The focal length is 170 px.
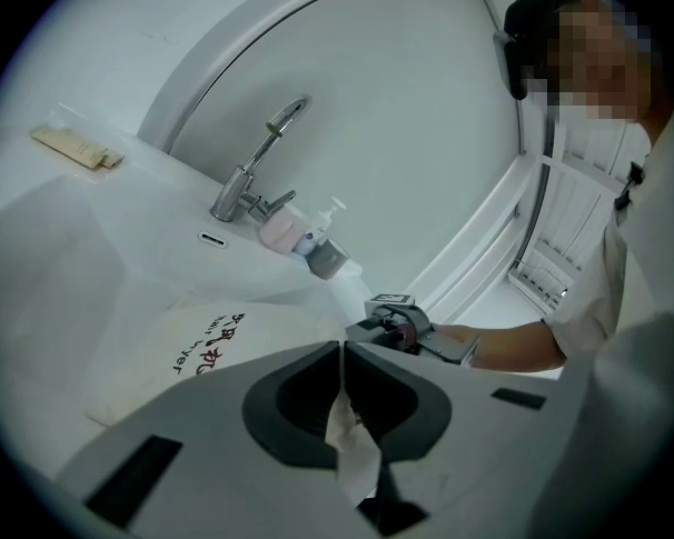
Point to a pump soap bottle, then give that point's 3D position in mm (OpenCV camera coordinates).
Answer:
(321, 226), at (-37, -105, 397)

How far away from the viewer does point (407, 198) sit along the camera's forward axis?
723 mm

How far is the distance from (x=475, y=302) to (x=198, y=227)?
3647 millimetres

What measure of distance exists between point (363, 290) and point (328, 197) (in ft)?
1.178

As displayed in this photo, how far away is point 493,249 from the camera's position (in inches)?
68.52

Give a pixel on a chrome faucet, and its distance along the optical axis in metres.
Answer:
(255, 162), 0.251 metres

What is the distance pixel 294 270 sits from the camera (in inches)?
15.36

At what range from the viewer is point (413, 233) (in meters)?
0.918

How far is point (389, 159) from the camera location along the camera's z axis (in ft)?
1.823

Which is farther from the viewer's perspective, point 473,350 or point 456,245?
point 456,245

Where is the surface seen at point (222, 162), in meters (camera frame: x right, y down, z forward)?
(-0.313, -0.289, 0.356)

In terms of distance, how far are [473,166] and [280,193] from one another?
3.779 ft

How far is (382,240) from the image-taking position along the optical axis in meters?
0.832

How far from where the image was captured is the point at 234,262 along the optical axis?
30.1 cm

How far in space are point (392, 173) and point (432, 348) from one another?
2.175 feet

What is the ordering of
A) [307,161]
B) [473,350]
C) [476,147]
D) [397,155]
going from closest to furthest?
1. [473,350]
2. [307,161]
3. [397,155]
4. [476,147]

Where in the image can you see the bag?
[191, 351]

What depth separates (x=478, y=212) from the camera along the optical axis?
3.644 ft

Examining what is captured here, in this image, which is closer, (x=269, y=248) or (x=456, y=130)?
(x=269, y=248)

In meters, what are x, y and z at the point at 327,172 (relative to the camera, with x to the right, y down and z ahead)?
(-0.032, -0.320, 0.502)
